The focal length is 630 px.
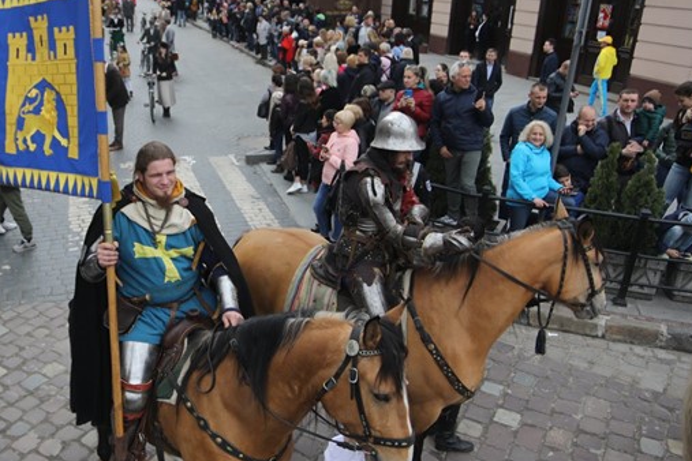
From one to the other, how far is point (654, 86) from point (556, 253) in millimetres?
13403

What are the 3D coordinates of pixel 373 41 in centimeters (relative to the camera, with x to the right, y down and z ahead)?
(55, -434, 1470)

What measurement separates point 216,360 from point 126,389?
73cm

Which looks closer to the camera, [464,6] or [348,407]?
[348,407]

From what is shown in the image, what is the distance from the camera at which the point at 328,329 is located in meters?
3.03

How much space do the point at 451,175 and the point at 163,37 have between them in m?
13.0

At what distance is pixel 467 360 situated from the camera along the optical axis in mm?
4335

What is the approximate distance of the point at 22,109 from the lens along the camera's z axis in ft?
12.2

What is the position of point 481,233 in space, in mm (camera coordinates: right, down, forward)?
(938, 22, 4805)

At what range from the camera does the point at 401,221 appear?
16.3 feet

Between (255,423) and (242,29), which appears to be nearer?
(255,423)

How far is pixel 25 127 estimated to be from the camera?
373 cm

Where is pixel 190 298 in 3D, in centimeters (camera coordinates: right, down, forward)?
(-101, 44, 396)

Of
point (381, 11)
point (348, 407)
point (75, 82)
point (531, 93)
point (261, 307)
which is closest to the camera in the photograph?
point (348, 407)

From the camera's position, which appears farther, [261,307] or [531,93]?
[531,93]

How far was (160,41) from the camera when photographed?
17.2m

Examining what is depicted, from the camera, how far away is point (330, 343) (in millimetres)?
2981

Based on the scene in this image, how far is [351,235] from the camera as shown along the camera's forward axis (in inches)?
192

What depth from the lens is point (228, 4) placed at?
3176 cm

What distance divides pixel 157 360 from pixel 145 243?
2.40ft

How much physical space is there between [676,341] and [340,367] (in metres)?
5.51

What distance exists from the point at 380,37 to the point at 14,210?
1224cm

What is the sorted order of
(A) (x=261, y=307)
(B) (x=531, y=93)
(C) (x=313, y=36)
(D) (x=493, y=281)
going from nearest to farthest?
(D) (x=493, y=281), (A) (x=261, y=307), (B) (x=531, y=93), (C) (x=313, y=36)
